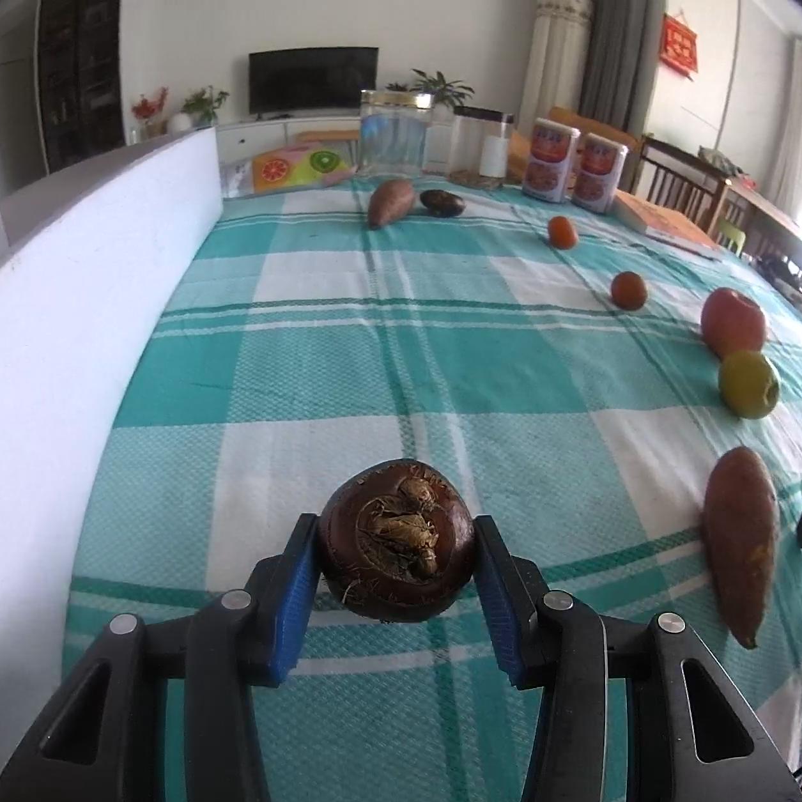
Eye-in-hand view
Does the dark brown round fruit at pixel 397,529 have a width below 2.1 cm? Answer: No
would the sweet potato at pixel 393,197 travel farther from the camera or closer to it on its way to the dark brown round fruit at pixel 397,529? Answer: Closer
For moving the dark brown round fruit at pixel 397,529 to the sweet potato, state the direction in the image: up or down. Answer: Up
